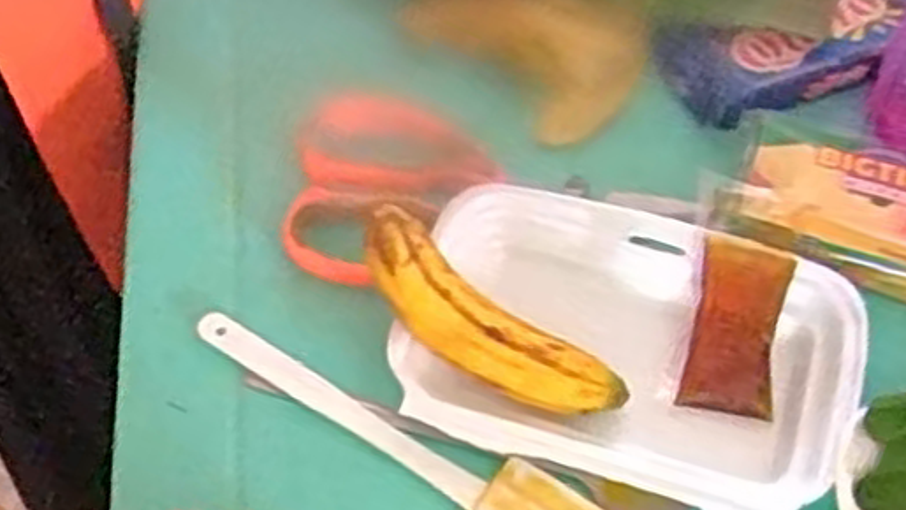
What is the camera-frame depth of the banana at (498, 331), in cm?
45.8
